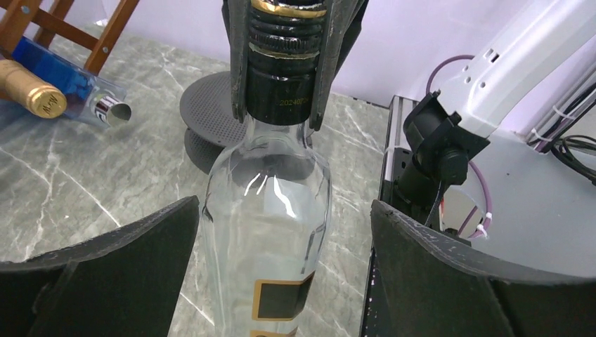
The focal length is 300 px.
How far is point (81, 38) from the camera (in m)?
0.422
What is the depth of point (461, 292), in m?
0.069
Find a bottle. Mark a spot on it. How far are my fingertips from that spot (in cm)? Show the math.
Where the fingertips would meet: at (284, 206), depth ≈ 14.9 cm
Bottle: at (25, 88), depth ≈ 25.7 cm
Forward = object depth − fingertip depth = 25.7 − 14.9 = 10.8 cm
Right of the fingertips ≈ -22.6 cm
Down from the fingertips ≈ -8.8 cm
Straight-line distance = √(forward² + right² + down²) = √(10.8² + (-22.6)² + (-8.8)²) = 26.5 cm
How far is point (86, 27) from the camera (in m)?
0.674
